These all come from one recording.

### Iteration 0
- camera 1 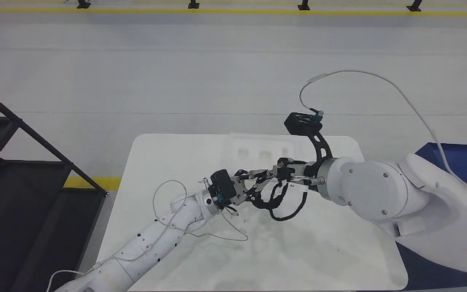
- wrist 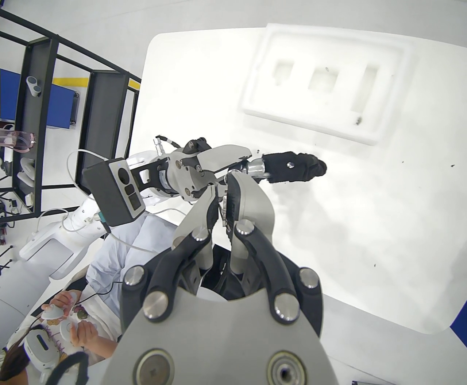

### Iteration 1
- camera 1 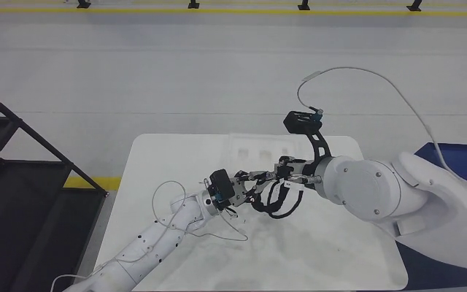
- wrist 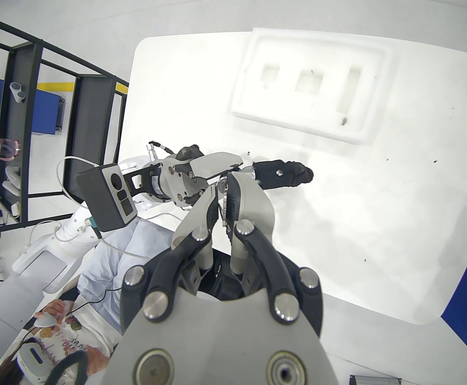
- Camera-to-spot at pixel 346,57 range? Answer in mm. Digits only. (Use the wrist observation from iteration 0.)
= 338
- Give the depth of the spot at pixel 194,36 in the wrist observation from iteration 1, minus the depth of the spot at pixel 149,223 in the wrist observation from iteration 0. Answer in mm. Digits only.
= -256
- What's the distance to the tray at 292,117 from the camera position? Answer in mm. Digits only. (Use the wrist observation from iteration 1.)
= 388
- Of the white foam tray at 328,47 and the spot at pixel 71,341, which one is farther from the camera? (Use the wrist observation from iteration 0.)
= spot at pixel 71,341
